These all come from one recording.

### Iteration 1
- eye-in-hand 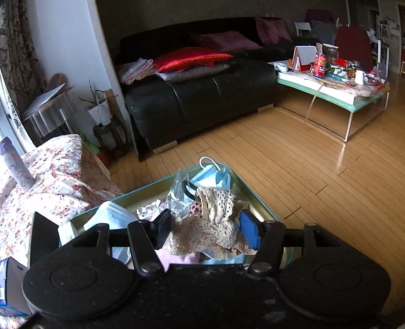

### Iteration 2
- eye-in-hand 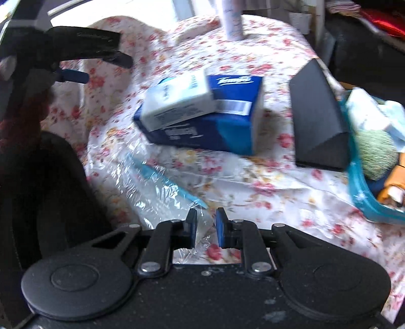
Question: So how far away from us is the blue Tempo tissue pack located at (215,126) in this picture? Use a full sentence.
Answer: Along the camera's viewing axis, the blue Tempo tissue pack located at (215,126) is 18.8 cm out.

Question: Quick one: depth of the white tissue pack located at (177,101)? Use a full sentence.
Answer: The white tissue pack located at (177,101) sits 16.5 cm from the camera.

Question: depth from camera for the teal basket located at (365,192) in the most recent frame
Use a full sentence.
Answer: The distance between the lens and the teal basket located at (365,192) in the most recent frame is 13.3 cm.

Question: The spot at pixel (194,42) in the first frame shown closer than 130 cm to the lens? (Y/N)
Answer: N

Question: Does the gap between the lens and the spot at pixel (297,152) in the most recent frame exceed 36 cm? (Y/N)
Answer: N

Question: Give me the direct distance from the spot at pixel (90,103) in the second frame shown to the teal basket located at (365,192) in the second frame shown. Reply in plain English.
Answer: Straight-line distance, the spot at pixel (90,103) in the second frame shown to the teal basket located at (365,192) in the second frame shown: 45.9 cm.

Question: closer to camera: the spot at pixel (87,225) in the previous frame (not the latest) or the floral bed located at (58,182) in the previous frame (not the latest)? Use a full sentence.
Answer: Looking at the spot at pixel (87,225) in the previous frame (not the latest) and the floral bed located at (58,182) in the previous frame (not the latest), the camera sits closer to the spot at pixel (87,225) in the previous frame (not the latest).

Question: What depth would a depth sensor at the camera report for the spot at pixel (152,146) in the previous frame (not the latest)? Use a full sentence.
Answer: The camera sees the spot at pixel (152,146) in the previous frame (not the latest) at a depth of 103.5 cm.

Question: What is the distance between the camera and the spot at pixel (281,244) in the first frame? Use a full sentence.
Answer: The estimated depth of the spot at pixel (281,244) in the first frame from the camera is 7.0 cm.

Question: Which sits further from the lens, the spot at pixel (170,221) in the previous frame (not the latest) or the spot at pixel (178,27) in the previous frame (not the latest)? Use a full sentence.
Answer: Of the spot at pixel (178,27) in the previous frame (not the latest) and the spot at pixel (170,221) in the previous frame (not the latest), the one with the larger depth is the spot at pixel (178,27) in the previous frame (not the latest).

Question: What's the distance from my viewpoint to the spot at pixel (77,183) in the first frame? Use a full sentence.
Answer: The distance from the camera to the spot at pixel (77,183) in the first frame is 37.3 cm.

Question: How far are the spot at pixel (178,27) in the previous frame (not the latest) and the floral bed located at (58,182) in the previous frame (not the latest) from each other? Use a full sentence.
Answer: The segment joining the spot at pixel (178,27) in the previous frame (not the latest) and the floral bed located at (58,182) in the previous frame (not the latest) has a length of 223.4 cm.

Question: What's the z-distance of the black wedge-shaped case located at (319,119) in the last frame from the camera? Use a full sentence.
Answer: The picture puts the black wedge-shaped case located at (319,119) in the last frame at a depth of 16.9 cm.

